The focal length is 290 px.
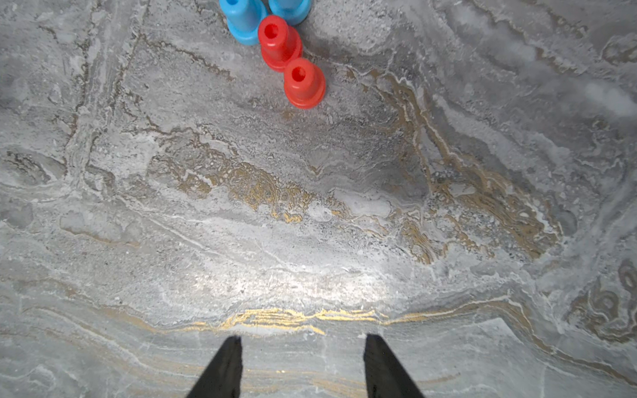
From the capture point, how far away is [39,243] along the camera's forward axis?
0.723 ft

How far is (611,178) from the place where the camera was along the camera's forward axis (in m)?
0.183

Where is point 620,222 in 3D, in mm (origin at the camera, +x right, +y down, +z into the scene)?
(184, 13, 185)

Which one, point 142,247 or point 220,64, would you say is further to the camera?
point 142,247

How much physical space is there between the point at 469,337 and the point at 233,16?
0.239m

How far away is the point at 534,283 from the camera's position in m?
0.194

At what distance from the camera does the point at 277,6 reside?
0.552ft

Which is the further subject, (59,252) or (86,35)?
(59,252)

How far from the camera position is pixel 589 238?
0.188 m

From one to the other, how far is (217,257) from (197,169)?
0.200 feet

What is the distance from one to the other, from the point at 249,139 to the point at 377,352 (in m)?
0.152

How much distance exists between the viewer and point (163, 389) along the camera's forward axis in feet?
0.744

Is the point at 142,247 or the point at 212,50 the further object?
the point at 142,247

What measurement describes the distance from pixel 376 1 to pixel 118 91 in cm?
18.7

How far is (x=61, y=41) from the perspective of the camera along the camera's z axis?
0.654ft

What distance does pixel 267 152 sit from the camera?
19.8cm

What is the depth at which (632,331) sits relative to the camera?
0.633 feet

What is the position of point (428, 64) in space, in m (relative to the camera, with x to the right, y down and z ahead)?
(0.069, -0.079, 0.183)

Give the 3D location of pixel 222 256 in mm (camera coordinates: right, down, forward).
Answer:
(-70, 39, 209)

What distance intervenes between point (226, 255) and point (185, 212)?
0.042 m
